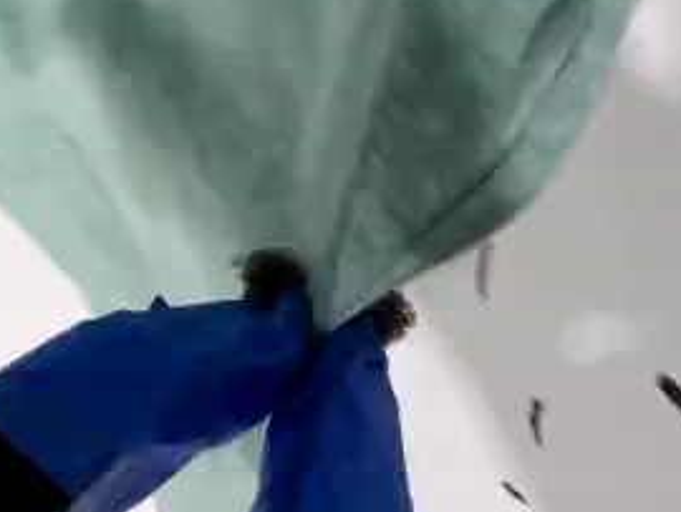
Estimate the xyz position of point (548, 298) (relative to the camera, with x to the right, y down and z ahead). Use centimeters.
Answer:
(3.3, 0.7, 19.9)

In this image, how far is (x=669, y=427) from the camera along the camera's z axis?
0.672 feet

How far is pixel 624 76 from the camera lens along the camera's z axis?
0.583ft

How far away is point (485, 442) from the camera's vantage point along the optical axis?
0.717 feet

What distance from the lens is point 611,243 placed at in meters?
0.191

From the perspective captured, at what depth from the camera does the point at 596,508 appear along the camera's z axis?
0.218m

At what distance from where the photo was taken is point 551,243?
19.4 cm

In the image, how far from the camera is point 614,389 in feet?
0.670

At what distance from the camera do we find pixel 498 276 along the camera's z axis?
200mm

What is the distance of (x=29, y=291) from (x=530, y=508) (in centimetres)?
10.3

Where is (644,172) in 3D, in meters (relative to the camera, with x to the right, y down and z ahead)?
(0.044, -0.012, 0.184)

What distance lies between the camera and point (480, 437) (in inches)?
8.61

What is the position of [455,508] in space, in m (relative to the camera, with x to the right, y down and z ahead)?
(0.022, 0.047, 0.229)
